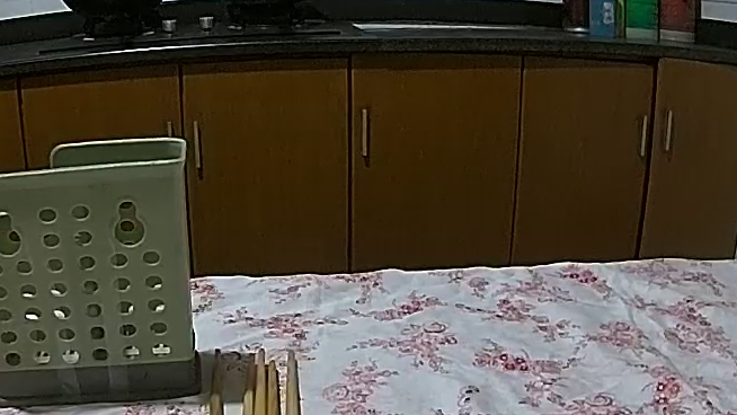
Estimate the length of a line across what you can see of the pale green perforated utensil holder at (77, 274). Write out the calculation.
Actual size ≈ 15.9 cm
Edges: (65, 144), (82, 402)
Apparent size = sqrt((82 - 65)^2 + (402 - 144)^2) = 259 px
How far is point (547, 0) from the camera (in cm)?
202.4
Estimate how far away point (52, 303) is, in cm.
38.1
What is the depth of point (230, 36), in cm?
156.0
